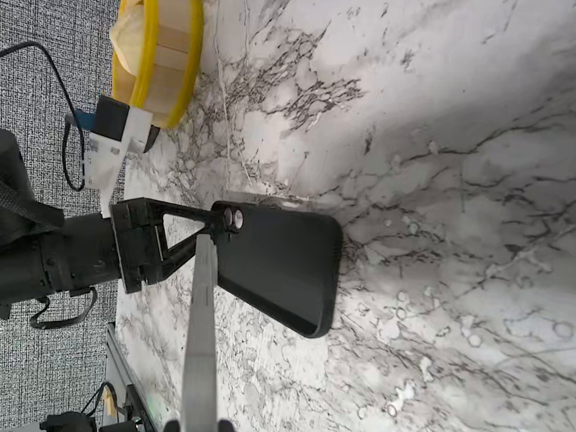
Would you say the spot at pixel x=215, y=41 sits under 0.7 m away from the camera?
=> yes
which of the spot at pixel x=9, y=62 and the spot at pixel x=412, y=323 does the camera see from farther away
=> the spot at pixel x=9, y=62
What depth would a depth sensor at the camera report for the spot at pixel x=118, y=360? A rough figure will do.
=> 0.63 m
So how far away from us is the spot at pixel x=25, y=379 in this picture? A rough figure will do.
=> 0.62 m
